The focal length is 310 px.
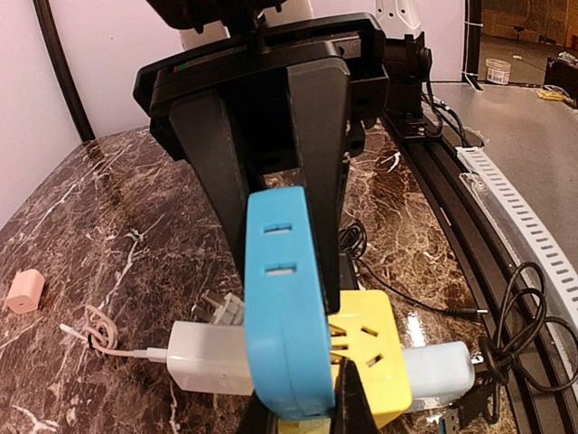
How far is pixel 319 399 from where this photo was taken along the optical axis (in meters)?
0.06

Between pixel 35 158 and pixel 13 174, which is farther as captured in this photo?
pixel 35 158

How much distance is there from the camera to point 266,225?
79mm

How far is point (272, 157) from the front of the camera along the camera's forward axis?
13.9 cm

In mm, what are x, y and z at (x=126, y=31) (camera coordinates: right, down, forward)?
(-368, -444, 581)

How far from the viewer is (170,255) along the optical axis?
1.014ft

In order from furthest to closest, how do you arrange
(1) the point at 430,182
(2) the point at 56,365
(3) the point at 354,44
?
1. (1) the point at 430,182
2. (2) the point at 56,365
3. (3) the point at 354,44

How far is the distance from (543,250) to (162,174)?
0.50m

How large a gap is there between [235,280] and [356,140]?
0.588 feet

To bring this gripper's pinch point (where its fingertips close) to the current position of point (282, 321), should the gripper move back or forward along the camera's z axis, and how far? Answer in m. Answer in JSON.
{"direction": "back", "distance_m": 0.032}

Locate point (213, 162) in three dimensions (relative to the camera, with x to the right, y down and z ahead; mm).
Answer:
(-21, -17, 93)

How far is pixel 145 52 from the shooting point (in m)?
0.62

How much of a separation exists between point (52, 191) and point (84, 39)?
1.353ft

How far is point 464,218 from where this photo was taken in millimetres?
288

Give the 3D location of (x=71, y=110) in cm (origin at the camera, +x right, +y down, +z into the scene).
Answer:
(-57.3, -29.3, 67.8)

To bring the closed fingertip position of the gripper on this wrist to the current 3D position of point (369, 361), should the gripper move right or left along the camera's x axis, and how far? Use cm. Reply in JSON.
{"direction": "right", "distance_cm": 3.2}

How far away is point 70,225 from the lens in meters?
0.39

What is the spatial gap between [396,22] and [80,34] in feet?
2.40

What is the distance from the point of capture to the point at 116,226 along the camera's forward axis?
364mm

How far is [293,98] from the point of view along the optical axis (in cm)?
8.9

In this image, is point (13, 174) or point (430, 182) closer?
point (430, 182)

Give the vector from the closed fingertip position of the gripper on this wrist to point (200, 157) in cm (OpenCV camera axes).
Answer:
(-2.8, -7.3, 0.1)

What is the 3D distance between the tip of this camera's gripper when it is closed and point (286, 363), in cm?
4.3

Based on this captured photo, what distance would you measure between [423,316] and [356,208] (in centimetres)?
14.3

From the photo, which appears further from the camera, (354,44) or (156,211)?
(156,211)

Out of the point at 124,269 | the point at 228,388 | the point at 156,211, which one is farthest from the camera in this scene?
the point at 156,211

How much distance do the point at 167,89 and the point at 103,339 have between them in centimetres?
22.9
